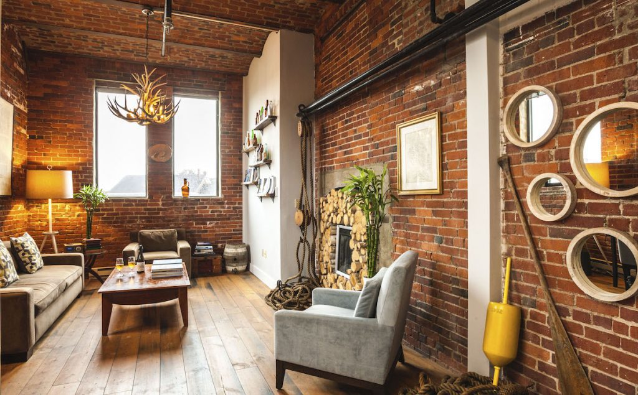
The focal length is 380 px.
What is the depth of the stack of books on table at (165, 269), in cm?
418.0
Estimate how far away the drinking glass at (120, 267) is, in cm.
440.6
